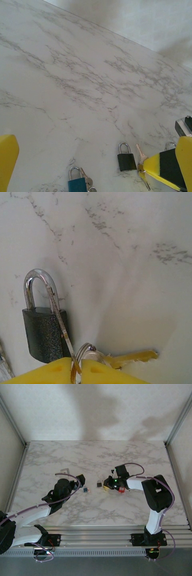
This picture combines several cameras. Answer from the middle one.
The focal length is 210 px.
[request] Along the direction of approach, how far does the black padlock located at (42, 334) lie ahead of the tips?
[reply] ~19 millimetres
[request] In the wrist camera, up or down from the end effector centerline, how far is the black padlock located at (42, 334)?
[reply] 5 millimetres up
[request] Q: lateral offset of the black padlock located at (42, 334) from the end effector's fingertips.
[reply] 18 millimetres to the left
